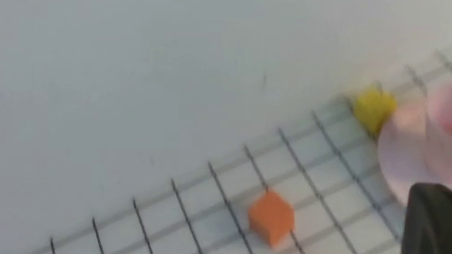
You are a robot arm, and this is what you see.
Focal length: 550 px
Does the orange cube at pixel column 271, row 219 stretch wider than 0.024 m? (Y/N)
Y
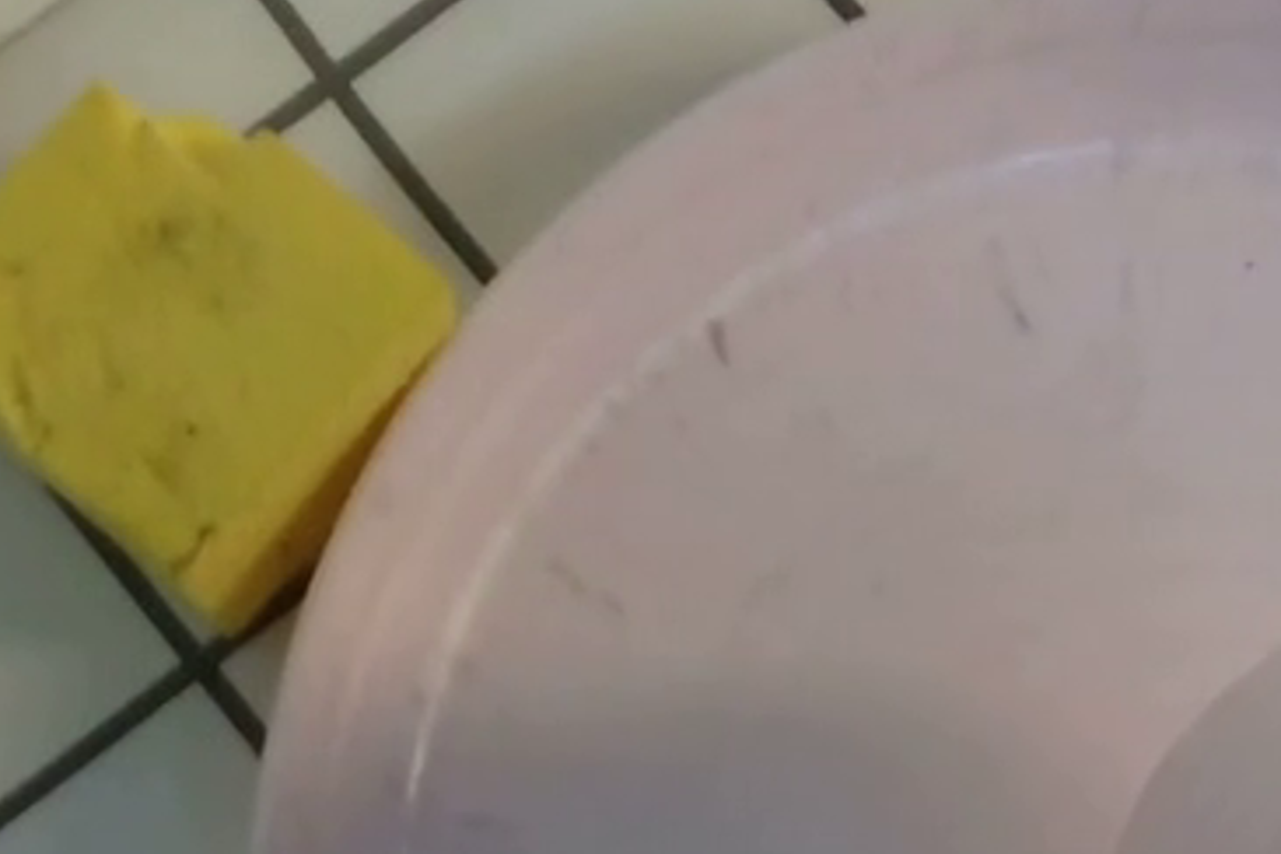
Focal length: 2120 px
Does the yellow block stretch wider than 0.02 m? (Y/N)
Y
